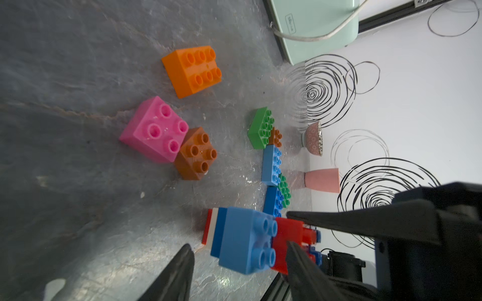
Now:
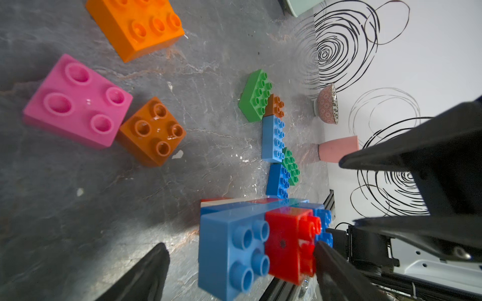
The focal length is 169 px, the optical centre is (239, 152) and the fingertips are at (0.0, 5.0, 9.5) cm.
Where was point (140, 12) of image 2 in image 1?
[200, 67]
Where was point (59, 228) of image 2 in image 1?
[127, 221]
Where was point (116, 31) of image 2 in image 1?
[183, 80]
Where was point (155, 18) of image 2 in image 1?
[207, 71]
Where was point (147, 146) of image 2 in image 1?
[195, 164]
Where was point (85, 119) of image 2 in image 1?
[164, 141]
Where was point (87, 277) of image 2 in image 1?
[138, 265]
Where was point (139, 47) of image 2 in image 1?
[196, 91]
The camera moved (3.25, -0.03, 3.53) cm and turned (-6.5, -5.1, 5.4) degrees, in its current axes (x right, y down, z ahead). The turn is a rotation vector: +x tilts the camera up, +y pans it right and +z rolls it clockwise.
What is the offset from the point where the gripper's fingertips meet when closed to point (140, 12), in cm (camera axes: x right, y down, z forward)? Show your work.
Same point in image 1: (200, 67)
Lens distortion: small
Corrected for the turn = (200, 67) rotated by (6.5, 5.1, -5.4) degrees = (204, 47)
Shift in x = 204 − 140 = 64 px
Pixels from centre = 204 − 239 = -35 px
Depth = (focal length × move right − pixels from centre × move ahead) ÷ shift = (169 × 3.25 − (-35) × 3.53) ÷ 64 = (549.25 − (-123.55)) ÷ 64 = 672.8 ÷ 64 = 10.5 cm
Right of the camera ≈ -6.1 cm
Down from the camera ≈ -8.2 cm
Offset = (right, down, depth) − fingertips = (-6.1, -8.2, 10.5) − (0.0, 5.0, 9.5) = (-6.1, -13.2, 1.0) cm
Between the fingers? no
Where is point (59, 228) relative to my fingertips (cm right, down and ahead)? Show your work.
Same point in image 1: (127, 221)
Lens distortion: small
Corrected for the turn = (127, 221) rotated by (6.5, 5.1, -5.4) degrees = (157, 205)
Shift in x = 157 − 59 = 98 px
Pixels from centre = 157 − 239 = -82 px
Depth = (focal length × move right − pixels from centre × move ahead) ÷ shift = (169 × 3.25 − (-82) × 3.53) ÷ 98 = (549.25 − (-289.46)) ÷ 98 = 838.71 ÷ 98 = 8.6 cm
Right of the camera ≈ -9.3 cm
Down from the camera ≈ 3.6 cm
Offset = (right, down, depth) − fingertips = (-9.3, 3.6, 8.6) − (0.0, 5.0, 9.5) = (-9.3, -1.4, -0.9) cm
Between the fingers? no
